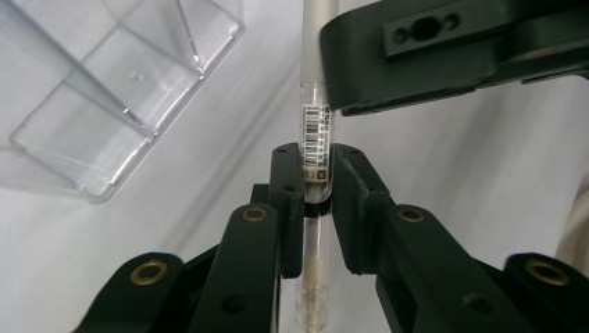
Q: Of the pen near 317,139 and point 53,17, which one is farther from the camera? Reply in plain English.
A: Probably point 53,17.
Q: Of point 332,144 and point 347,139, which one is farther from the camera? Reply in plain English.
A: Probably point 347,139.
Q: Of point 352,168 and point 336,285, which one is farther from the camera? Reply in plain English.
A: Probably point 336,285.
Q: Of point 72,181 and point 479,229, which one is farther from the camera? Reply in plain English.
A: Probably point 479,229.
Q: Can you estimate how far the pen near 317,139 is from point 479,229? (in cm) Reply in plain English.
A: Looks like 12.7 cm.
